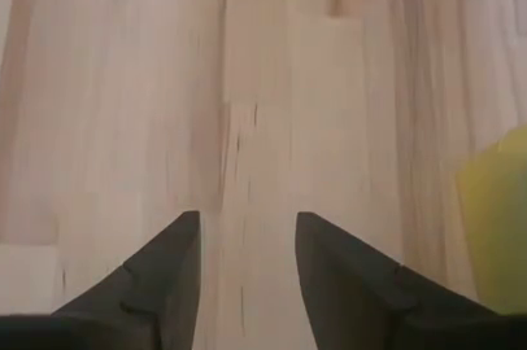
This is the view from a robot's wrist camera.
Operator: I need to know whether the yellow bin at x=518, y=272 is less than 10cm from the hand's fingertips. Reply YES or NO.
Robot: NO
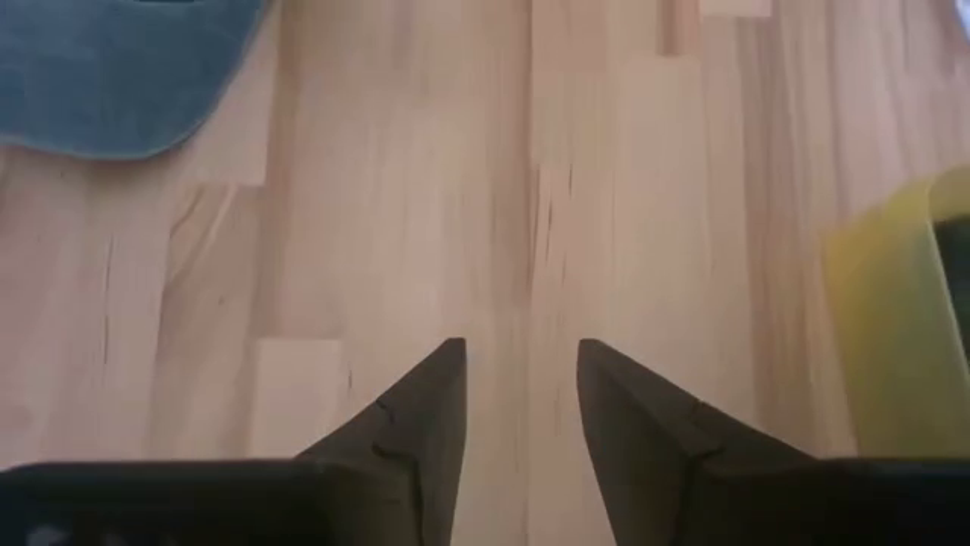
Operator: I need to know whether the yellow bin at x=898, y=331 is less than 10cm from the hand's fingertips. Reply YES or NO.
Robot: NO
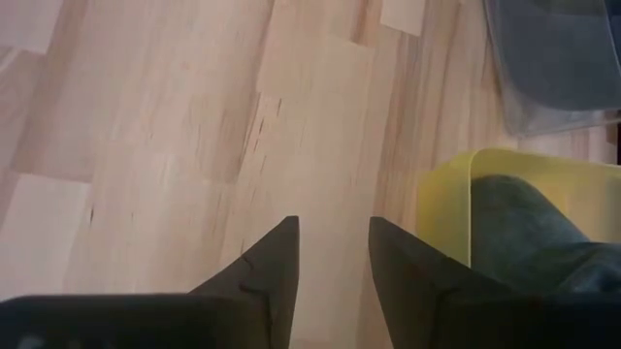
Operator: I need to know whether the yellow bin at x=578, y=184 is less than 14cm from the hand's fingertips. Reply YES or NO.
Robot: NO
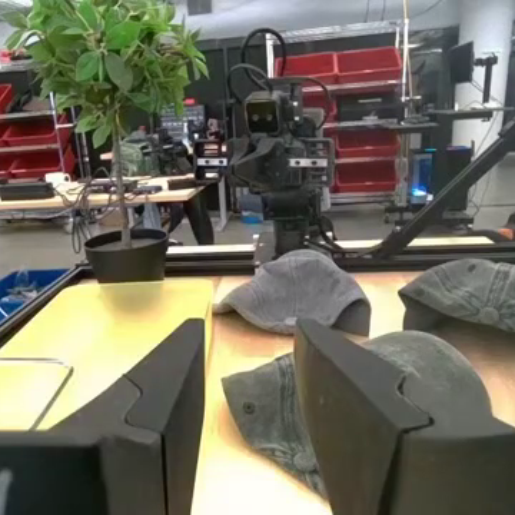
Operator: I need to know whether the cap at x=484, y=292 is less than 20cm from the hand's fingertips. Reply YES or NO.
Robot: NO
